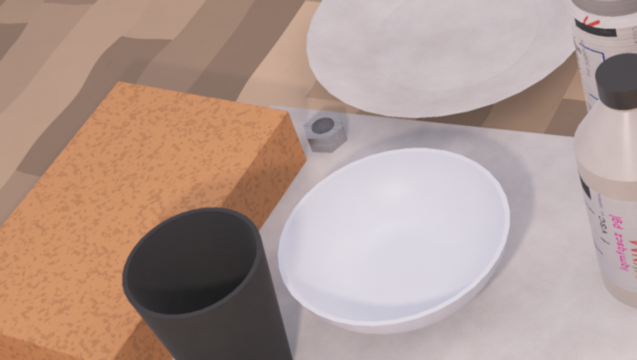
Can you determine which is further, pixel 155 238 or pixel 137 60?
pixel 137 60

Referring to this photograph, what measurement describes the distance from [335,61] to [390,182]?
15.0 centimetres

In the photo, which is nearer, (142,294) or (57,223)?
(142,294)

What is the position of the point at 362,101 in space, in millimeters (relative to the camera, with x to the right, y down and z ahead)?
(30, -54, 1025)

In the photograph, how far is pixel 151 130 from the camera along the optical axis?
1.017 metres

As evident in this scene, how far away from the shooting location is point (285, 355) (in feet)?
2.880

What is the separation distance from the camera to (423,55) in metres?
1.066

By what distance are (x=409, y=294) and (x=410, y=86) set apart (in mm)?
192

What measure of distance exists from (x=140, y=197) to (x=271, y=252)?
93mm

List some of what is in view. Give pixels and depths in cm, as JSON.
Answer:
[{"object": "bowl", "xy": [395, 240], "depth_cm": 94.5}]

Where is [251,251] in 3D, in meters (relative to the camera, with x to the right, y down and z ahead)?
(-0.039, 0.041, 0.863)

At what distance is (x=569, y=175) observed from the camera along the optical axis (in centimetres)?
94.8

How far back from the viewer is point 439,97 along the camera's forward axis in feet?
3.353

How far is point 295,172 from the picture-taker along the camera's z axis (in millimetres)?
1015

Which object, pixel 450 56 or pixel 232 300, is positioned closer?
pixel 232 300

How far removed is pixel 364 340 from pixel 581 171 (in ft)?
0.584

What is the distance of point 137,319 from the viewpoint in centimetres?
89.5

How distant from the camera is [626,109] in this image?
77.2 cm
